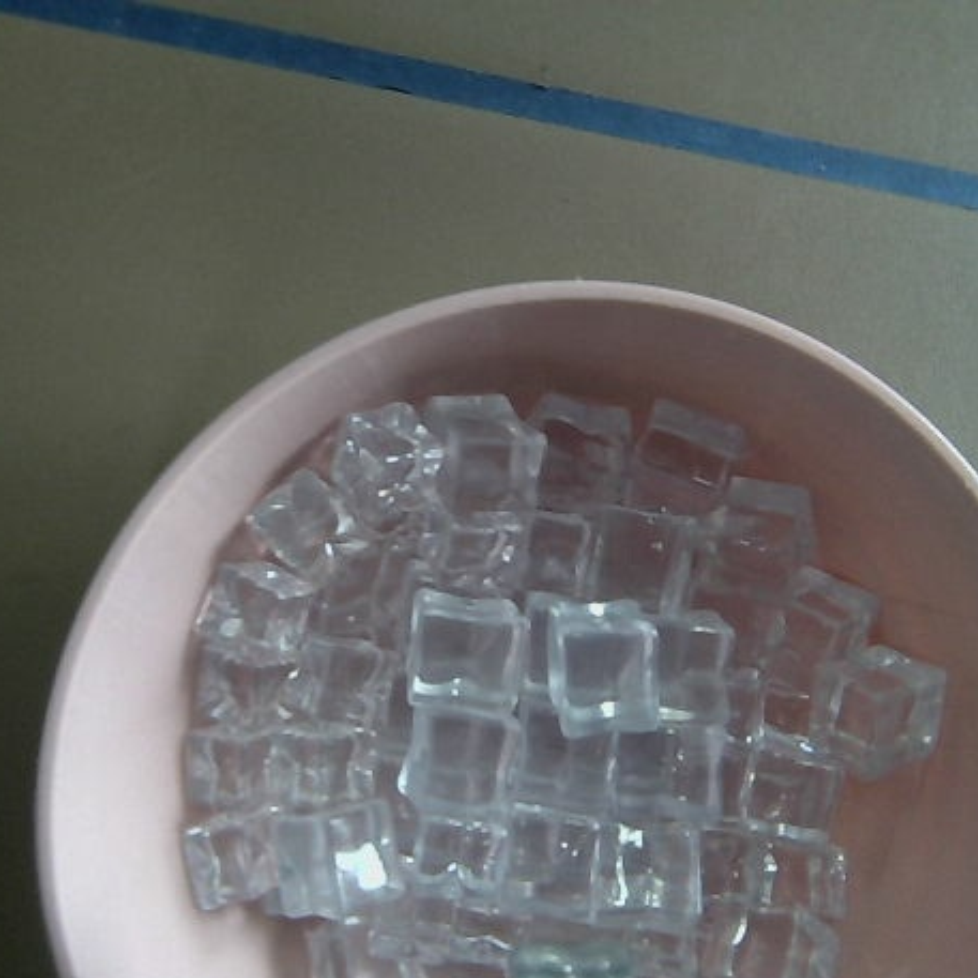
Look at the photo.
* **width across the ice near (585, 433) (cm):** 1.9
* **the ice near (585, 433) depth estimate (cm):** 23.4
